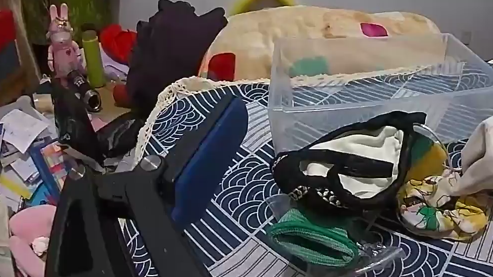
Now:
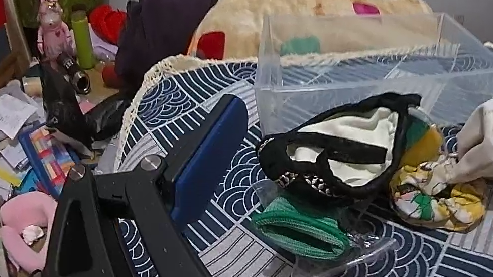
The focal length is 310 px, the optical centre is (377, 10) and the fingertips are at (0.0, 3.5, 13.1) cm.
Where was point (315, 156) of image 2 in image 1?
[326, 171]
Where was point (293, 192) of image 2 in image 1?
[306, 205]
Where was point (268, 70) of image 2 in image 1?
[279, 91]
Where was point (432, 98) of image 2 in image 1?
[437, 115]
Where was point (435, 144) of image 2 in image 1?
[439, 159]
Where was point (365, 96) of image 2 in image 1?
[373, 115]
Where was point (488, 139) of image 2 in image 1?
[489, 153]
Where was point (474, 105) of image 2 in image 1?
[477, 122]
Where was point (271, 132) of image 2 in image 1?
[284, 149]
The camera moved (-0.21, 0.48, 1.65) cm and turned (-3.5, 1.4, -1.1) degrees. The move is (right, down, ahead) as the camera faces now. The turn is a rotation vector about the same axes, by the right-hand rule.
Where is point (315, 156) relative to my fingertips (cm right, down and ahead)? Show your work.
In image 1: (326, 171)
Lens distortion: too large to triangulate
Depth: about 18.3 cm
Right of the camera: about -4.0 cm
Down from the camera: about 9.5 cm
Offset = (right, down, depth) - fingertips = (-4.0, 9.5, 18.3) - (0.0, 3.5, 13.1) = (-4.0, 6.0, 5.2) cm
Between the fingers? no
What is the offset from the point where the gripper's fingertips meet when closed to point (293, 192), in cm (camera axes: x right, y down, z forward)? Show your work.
In image 1: (306, 205)
Lens distortion: too large to triangulate
Depth: about 16.3 cm
Right of the camera: about -5.2 cm
Down from the camera: about 11.4 cm
Offset = (right, down, depth) - fingertips = (-5.2, 11.4, 16.3) - (0.0, 3.5, 13.1) = (-5.2, 7.9, 3.2) cm
Between the fingers? no
